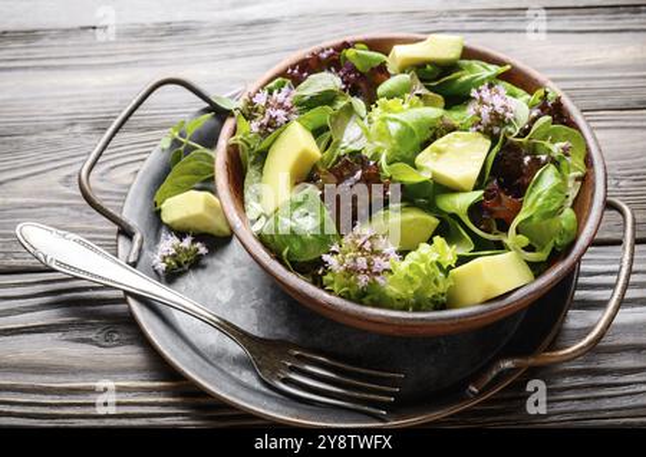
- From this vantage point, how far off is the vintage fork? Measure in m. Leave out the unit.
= 0.59
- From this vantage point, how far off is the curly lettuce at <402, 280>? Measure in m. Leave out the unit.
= 0.56
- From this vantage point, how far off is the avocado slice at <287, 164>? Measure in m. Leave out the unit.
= 0.59
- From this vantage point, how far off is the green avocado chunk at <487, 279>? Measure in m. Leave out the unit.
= 0.55
